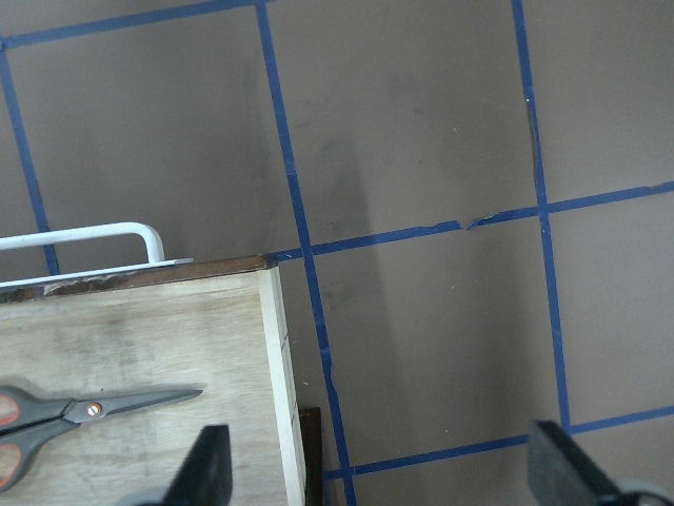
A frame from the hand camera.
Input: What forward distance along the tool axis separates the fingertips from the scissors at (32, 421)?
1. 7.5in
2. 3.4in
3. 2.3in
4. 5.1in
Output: 1
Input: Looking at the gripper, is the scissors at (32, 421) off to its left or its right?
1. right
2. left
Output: 2
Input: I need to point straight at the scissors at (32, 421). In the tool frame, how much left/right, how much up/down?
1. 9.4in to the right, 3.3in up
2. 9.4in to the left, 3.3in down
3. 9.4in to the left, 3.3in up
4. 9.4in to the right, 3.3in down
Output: 2
